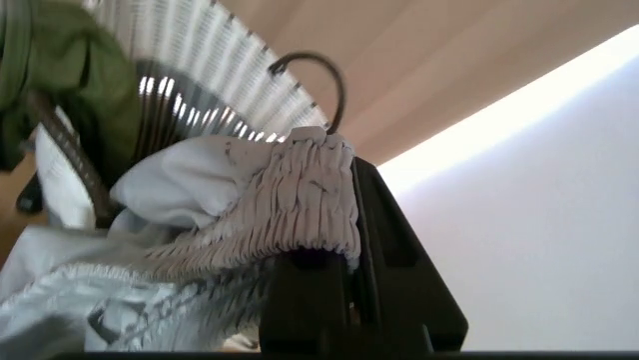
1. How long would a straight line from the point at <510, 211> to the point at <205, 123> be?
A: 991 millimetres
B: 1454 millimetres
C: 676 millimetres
C
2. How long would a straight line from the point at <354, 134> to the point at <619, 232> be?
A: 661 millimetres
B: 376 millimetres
A
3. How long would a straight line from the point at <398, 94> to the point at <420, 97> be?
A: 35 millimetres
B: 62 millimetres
B
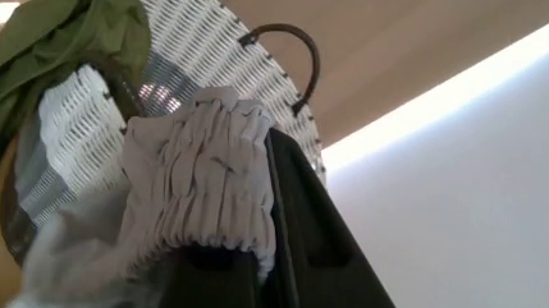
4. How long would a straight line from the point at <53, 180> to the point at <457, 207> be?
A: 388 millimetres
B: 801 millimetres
B
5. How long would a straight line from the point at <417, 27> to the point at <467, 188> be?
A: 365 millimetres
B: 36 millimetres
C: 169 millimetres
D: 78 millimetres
A
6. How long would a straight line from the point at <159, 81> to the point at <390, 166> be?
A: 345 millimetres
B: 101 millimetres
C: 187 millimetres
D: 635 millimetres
D
